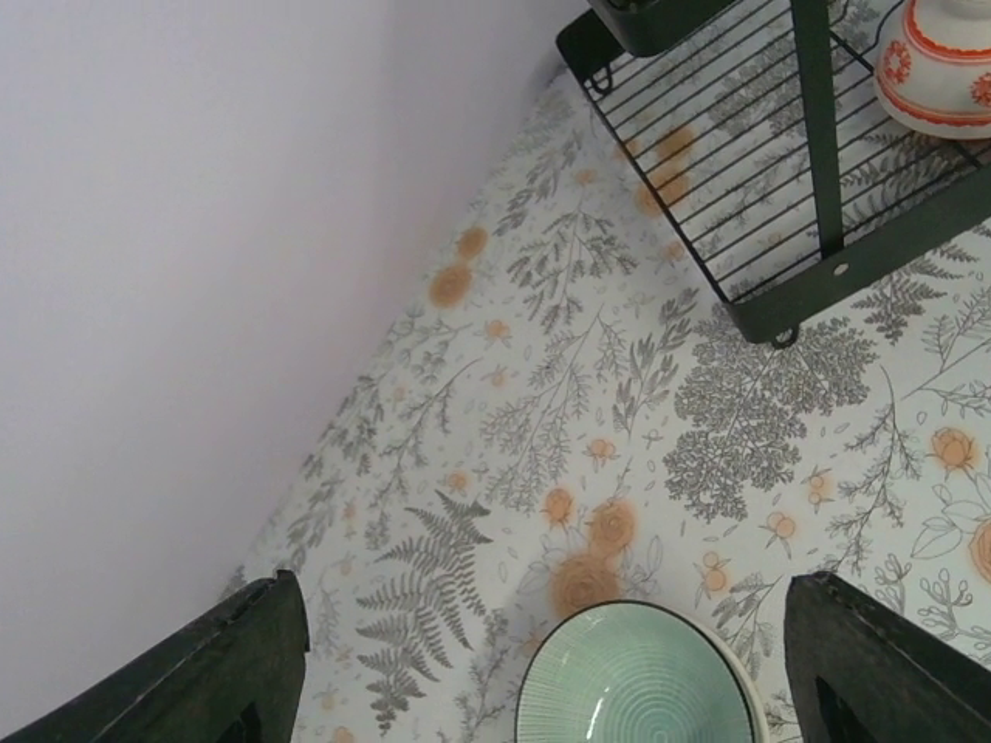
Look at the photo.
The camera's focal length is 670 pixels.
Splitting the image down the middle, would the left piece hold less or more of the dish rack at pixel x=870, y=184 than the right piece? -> less
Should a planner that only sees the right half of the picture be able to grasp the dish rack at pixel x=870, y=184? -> yes
